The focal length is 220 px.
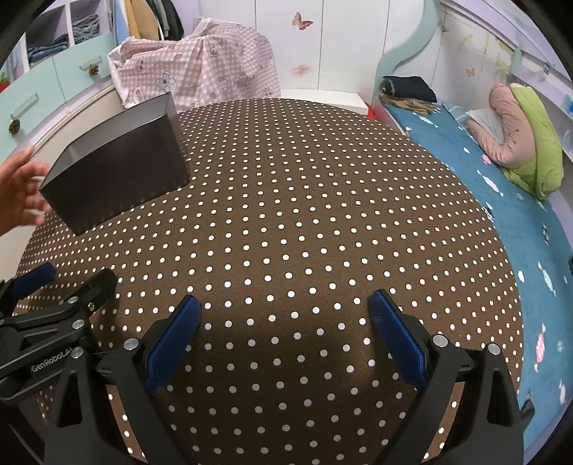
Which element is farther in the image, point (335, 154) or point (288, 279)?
point (335, 154)

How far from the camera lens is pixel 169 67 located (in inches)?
20.80

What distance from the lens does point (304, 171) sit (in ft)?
0.593

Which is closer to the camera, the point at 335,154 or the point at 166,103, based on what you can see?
the point at 166,103

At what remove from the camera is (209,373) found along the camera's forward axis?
94 mm

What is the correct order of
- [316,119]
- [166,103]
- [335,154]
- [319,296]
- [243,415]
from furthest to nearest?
1. [316,119]
2. [335,154]
3. [166,103]
4. [319,296]
5. [243,415]

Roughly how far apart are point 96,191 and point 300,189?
0.572 feet

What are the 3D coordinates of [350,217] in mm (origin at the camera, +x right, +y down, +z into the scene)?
(48, -15, 151)

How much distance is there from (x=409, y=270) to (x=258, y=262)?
0.096 meters

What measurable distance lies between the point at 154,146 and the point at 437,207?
0.234 m

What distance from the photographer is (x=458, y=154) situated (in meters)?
0.726

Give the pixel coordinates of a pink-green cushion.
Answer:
(523, 136)

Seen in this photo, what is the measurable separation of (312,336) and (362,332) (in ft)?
0.090

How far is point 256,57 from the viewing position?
0.815 meters

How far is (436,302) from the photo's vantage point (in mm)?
109

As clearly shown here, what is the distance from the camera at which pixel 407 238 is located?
138mm

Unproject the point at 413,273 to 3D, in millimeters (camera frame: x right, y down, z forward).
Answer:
(83, 22, 122)

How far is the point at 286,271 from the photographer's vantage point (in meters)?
0.128

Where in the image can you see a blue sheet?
(501, 179)
